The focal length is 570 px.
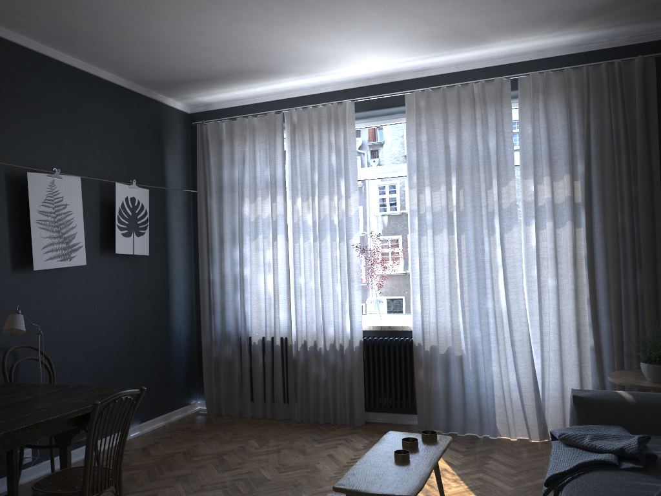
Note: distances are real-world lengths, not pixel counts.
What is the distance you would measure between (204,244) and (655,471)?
410cm

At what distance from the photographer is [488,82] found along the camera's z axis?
451cm

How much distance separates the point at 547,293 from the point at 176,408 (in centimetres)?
344

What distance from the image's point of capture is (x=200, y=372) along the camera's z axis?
566cm

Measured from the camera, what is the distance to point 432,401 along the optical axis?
4643mm

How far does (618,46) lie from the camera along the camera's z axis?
4326 mm

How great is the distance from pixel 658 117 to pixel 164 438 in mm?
4564

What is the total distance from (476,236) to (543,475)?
70.3 inches

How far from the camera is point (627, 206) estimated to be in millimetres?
4089

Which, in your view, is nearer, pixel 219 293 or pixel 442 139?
pixel 442 139

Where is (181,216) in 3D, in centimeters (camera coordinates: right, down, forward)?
(-144, -39, 555)

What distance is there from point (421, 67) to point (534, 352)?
2482 mm

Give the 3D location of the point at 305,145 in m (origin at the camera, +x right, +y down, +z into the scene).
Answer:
(-0.22, -0.99, 5.07)

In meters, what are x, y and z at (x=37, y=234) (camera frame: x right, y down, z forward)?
(-1.99, -0.16, 3.87)

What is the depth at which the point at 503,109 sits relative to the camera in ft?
14.6

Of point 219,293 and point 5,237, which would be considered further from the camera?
point 219,293

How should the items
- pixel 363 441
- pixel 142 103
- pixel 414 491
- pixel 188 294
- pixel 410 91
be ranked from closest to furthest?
pixel 414 491 < pixel 363 441 < pixel 410 91 < pixel 142 103 < pixel 188 294

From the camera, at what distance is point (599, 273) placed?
4178mm

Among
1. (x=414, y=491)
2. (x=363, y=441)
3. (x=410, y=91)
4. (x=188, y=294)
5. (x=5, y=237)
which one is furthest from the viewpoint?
(x=188, y=294)

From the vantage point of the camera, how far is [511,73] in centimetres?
461

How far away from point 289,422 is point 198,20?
130 inches

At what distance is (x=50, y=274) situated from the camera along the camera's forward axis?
4.07 m

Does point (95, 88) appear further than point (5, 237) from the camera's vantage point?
Yes
